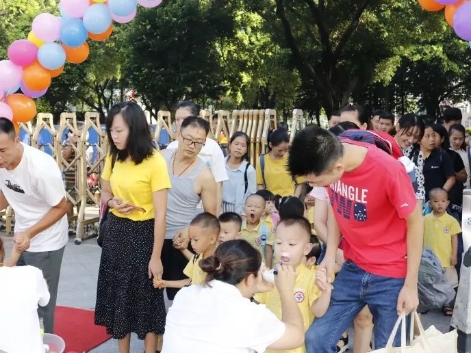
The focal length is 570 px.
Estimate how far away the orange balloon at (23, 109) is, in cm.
500.4
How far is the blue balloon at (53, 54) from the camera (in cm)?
480.9
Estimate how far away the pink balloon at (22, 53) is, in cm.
482.4
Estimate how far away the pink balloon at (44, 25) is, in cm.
479.3
